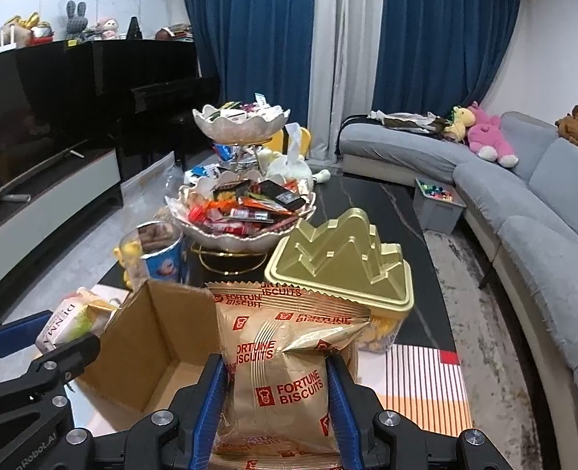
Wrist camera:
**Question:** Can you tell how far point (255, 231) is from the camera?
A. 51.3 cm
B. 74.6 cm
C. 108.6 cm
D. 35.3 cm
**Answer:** A

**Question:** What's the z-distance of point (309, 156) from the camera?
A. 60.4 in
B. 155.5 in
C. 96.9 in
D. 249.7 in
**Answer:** C

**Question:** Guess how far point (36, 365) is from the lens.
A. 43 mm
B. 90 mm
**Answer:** B

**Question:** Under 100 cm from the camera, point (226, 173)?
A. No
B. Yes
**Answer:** B

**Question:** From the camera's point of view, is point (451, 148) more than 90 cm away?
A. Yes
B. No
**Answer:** A

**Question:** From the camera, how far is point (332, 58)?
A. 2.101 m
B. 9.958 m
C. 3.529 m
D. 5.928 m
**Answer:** A

